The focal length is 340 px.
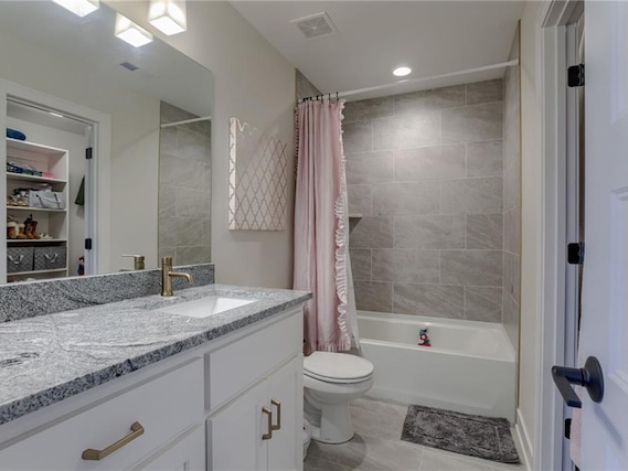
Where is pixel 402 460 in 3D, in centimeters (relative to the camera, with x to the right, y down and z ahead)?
(47, 120, 182)

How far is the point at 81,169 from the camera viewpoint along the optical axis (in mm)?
1188

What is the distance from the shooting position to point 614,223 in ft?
1.90

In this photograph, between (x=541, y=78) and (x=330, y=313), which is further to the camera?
(x=330, y=313)

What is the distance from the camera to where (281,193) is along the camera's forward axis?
240 centimetres

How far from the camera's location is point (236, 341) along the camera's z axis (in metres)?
1.05

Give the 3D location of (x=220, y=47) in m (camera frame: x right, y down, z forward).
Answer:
(-0.51, -1.02, 1.85)

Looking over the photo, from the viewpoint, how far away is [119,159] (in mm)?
1350

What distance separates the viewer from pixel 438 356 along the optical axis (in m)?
2.35

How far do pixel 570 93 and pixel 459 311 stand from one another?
1.94 meters

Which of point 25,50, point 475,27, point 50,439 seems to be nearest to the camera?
point 50,439

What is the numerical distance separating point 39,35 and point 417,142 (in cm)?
268

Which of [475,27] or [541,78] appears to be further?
[475,27]

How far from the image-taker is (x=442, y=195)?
298 centimetres

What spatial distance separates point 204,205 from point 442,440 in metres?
1.88

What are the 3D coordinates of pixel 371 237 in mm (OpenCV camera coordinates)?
(540, 21, 3235)

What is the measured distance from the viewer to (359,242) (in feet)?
10.8

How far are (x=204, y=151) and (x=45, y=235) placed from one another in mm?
846

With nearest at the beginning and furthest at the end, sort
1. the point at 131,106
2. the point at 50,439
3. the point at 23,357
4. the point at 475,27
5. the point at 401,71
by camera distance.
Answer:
1. the point at 50,439
2. the point at 23,357
3. the point at 131,106
4. the point at 475,27
5. the point at 401,71

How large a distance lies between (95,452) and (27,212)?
791 mm

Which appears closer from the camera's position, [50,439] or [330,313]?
[50,439]

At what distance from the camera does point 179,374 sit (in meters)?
0.83

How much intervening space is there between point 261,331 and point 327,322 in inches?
48.9
